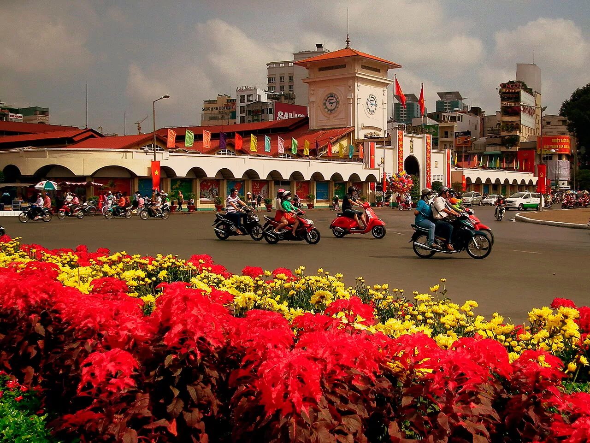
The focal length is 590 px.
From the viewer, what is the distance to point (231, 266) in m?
11.5

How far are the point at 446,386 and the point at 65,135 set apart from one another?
53293mm

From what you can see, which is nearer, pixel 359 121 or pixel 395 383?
pixel 395 383

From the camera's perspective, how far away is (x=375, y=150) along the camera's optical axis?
60594 millimetres

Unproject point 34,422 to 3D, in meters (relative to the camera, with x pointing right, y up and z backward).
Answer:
(-1.40, -1.09, -3.18)

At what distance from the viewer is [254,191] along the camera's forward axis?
1993 inches

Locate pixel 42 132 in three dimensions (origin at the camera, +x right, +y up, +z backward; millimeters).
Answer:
(-26106, 9186, -60938)

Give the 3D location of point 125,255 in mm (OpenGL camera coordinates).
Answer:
(-2401, -476, -8344)

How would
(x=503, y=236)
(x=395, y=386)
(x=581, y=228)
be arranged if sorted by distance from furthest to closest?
(x=581, y=228) > (x=503, y=236) > (x=395, y=386)

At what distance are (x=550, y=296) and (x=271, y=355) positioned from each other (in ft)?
21.7

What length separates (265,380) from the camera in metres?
2.35

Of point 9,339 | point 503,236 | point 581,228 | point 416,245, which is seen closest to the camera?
point 9,339

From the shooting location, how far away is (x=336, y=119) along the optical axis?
66375mm

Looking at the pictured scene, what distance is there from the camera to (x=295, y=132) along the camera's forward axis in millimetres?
69250

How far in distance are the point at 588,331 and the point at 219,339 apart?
9.25 feet

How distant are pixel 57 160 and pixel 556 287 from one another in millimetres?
37922

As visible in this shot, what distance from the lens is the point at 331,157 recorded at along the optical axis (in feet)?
193

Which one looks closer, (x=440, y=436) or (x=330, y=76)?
(x=440, y=436)

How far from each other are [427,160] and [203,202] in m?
30.4

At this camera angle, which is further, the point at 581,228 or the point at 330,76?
the point at 330,76

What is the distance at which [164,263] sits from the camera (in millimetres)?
7766

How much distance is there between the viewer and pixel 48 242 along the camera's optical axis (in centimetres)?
1681

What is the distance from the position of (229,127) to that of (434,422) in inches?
2759
